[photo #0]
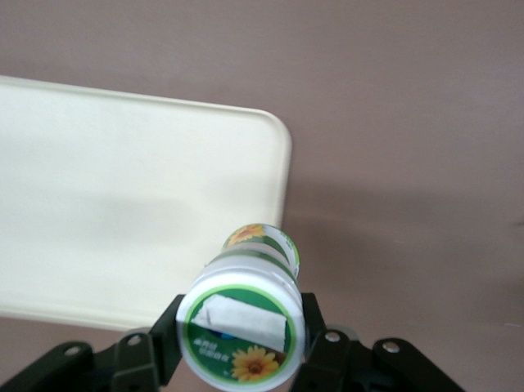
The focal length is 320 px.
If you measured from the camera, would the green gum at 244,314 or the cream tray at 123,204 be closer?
the green gum
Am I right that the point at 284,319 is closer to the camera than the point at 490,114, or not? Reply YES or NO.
YES
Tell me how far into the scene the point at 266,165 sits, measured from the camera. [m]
0.333 meters
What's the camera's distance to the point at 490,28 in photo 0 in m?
0.300 meters
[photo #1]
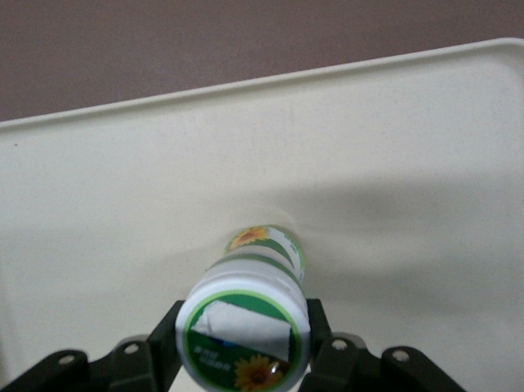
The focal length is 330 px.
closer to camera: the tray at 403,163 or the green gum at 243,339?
the green gum
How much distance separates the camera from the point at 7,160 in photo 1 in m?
0.220 meters
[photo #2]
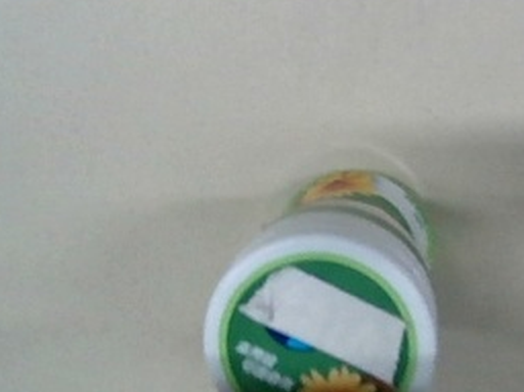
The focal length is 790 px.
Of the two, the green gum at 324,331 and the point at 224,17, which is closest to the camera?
the green gum at 324,331
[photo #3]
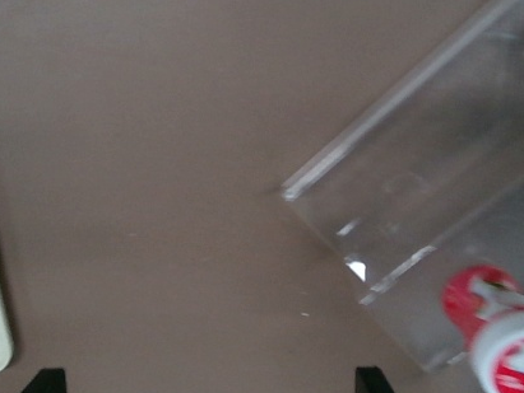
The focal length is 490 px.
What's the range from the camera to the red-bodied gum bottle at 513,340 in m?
0.266 meters
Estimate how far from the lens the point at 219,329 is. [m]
0.471 meters
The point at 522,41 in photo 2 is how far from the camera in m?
0.240 meters
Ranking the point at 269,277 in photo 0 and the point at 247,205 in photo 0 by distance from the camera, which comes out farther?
the point at 247,205 in photo 0
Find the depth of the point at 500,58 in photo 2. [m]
0.243 meters
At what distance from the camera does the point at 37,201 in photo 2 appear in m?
0.288 meters
